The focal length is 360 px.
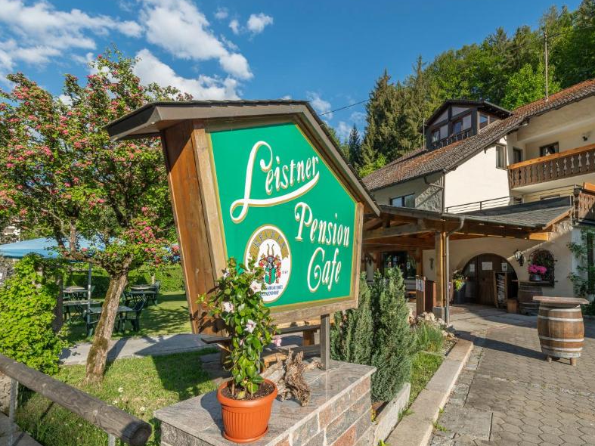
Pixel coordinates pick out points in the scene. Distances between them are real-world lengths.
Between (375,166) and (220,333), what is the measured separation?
110 ft

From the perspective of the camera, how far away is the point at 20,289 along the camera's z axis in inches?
203

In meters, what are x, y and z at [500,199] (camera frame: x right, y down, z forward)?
(10.09, -1.16, 17.83)

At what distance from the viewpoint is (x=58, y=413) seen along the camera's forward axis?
4403 mm

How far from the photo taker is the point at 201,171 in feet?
7.18

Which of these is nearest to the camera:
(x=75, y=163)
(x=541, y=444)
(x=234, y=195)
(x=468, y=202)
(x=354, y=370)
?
(x=234, y=195)

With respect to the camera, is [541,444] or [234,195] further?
[541,444]

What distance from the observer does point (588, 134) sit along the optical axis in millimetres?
17121

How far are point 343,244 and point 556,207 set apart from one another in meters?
13.1

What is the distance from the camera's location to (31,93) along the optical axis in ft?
19.3

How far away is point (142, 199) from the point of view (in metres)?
6.51

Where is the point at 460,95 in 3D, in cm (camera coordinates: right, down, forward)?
(1603, -1254, 3497)

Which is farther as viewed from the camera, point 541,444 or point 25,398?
point 25,398

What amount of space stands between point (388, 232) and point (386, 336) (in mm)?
6326

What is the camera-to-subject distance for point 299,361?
2.49m

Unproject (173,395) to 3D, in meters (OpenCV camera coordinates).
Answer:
(-1.74, 2.43, 5.20)

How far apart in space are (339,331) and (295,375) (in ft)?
7.48

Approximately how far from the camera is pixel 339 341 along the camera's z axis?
14.9 feet

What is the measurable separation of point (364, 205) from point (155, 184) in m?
4.24

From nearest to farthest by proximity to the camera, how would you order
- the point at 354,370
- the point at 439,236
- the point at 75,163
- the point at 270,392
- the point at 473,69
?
the point at 270,392, the point at 354,370, the point at 75,163, the point at 439,236, the point at 473,69

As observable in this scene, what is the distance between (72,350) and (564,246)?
48.9 feet

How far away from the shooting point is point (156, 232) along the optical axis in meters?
6.18

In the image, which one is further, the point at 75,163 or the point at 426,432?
the point at 75,163
